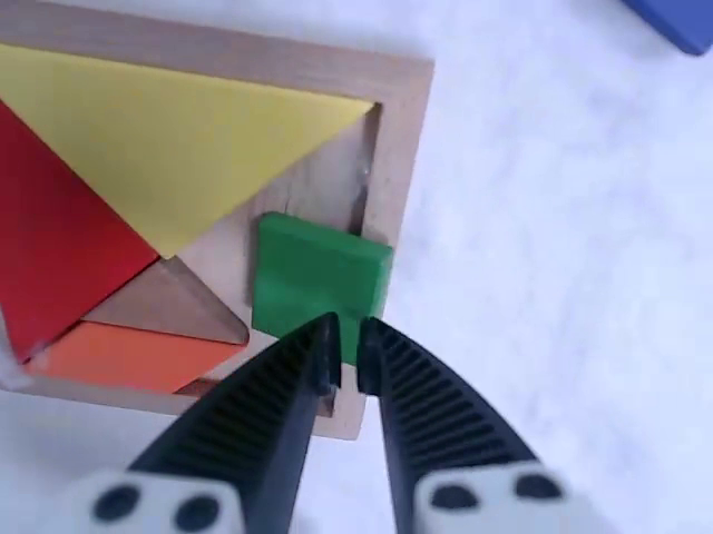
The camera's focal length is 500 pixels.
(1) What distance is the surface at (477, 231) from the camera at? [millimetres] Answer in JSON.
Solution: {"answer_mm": 141}
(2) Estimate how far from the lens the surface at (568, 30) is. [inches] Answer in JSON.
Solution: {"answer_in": 4.5}
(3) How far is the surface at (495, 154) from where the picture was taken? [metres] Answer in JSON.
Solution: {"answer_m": 0.130}
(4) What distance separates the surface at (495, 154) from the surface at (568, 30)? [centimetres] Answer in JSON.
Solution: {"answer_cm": 3.1}
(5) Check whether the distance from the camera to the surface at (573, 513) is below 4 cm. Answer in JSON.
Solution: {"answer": false}
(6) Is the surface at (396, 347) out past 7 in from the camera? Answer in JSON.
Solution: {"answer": false}
